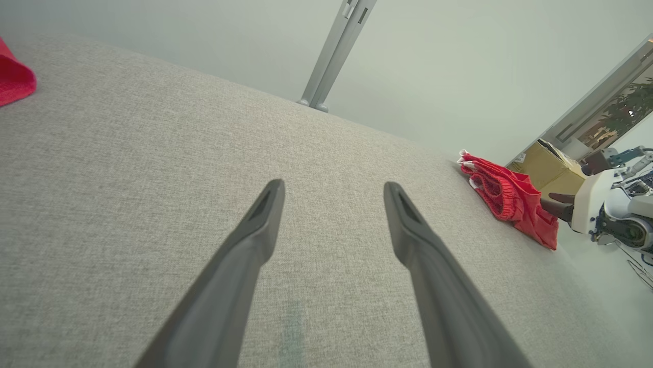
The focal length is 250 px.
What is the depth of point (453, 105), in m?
0.745
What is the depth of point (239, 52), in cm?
49.6
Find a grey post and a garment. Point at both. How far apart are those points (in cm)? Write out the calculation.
Grey post: pixel (336, 51), depth ≈ 56.6 cm
Garment: pixel (509, 204), depth ≈ 34.2 cm
Difference across the image ≈ 39.8 cm
Depth difference = 56.6 - 34.2 = 22.4 cm
Total distance = √(difference across the image² + depth difference²) = √(39.8² + 22.4²) = 45.7 cm
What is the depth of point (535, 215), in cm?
34.4
